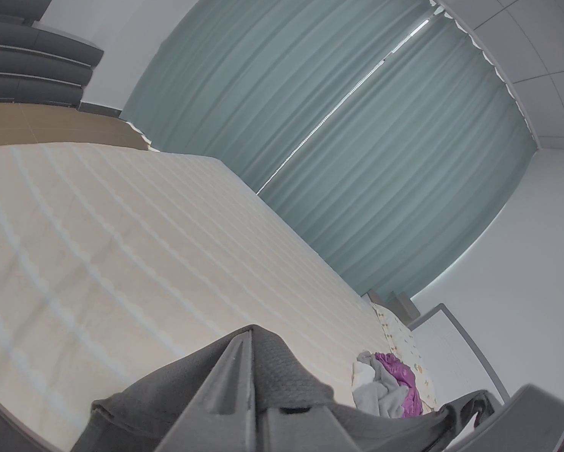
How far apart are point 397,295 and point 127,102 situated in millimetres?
3227

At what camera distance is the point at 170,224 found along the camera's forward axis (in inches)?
16.28

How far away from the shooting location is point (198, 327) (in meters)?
0.28

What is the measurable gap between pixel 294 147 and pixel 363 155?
0.51 metres

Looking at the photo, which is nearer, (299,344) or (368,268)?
(299,344)

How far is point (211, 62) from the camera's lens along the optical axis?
4.217ft

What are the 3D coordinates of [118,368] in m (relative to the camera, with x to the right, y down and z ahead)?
(-0.185, 0.165, 0.146)

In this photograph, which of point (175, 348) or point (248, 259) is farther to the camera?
point (248, 259)

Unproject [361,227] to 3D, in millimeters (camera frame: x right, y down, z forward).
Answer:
(635, 5, 1538)

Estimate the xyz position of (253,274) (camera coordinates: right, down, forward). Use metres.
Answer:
(-0.077, 0.133, 0.528)

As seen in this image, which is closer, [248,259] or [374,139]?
[248,259]

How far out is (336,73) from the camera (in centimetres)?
124.7

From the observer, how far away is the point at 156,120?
4.773 feet

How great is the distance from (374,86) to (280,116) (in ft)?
2.45

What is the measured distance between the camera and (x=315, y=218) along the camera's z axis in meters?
1.56

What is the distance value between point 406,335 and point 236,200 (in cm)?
137.4

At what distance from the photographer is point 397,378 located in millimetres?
496

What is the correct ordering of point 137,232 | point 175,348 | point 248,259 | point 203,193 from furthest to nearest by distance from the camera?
point 203,193
point 248,259
point 137,232
point 175,348

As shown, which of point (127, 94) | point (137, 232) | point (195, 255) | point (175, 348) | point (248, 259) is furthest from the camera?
point (127, 94)

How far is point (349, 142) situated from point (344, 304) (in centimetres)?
110.7

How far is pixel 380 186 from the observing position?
1.44m

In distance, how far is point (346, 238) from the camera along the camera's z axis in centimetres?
157.6

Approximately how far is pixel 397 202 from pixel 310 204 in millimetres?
695
